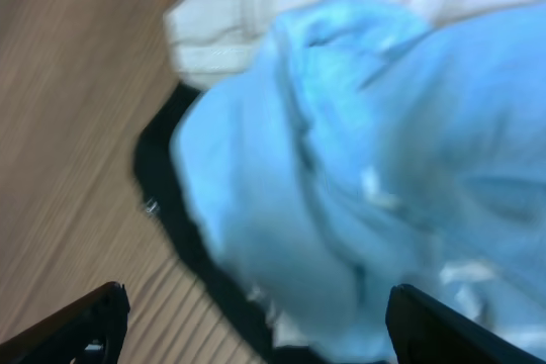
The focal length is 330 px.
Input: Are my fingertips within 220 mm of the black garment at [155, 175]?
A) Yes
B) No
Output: A
